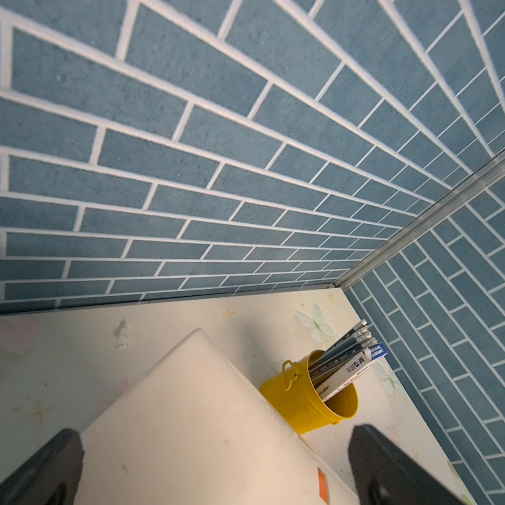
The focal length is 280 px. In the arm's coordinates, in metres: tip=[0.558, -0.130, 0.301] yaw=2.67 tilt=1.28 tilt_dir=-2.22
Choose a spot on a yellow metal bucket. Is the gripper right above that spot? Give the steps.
Yellow metal bucket: at (288, 390)
Spot straight below the gripper: below the image
Error right in the image ≈ 0.246 m
Error up in the image ≈ 0.138 m
Image right, in the arm's axes = (cos(yaw), sin(yaw)) = (cos(2.67), sin(2.67)) = (-0.891, 0.454)
Image up, in the arm's axes = (-sin(yaw), cos(yaw)) = (-0.454, -0.891)
Move = error right · image right + error up · image up = 0.246 · (-0.891, 0.454) + 0.138 · (-0.454, -0.891) = (-0.282, -0.011) m
New position = tip + move = (0.558, -0.130) + (-0.282, -0.011) = (0.276, -0.141) m
Length of the move = √((-0.282)² + (-0.011)²) = 0.282 m
Lined up (within 0.02 m)? 0.282 ≥ 0.02, so no
